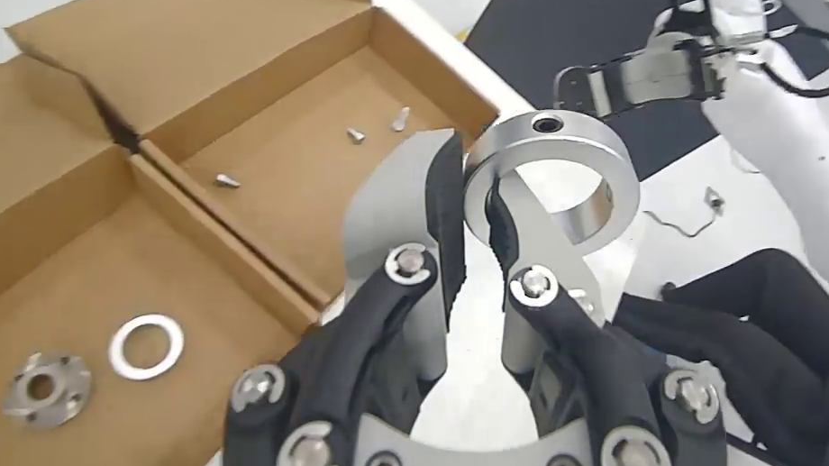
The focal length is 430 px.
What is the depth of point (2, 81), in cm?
42.8
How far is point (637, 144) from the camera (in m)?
1.311
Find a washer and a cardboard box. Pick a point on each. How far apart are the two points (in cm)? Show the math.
Washer: at (161, 321), depth ≈ 34.2 cm
Cardboard box: at (50, 235), depth ≈ 32.9 cm
Offset across the image ≈ 11.2 cm
Depth offset = 34.2 - 32.9 = 1.3 cm
Total distance = √(offset across the image² + depth offset²) = √(11.2² + 1.3²) = 11.3 cm
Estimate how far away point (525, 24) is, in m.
1.246
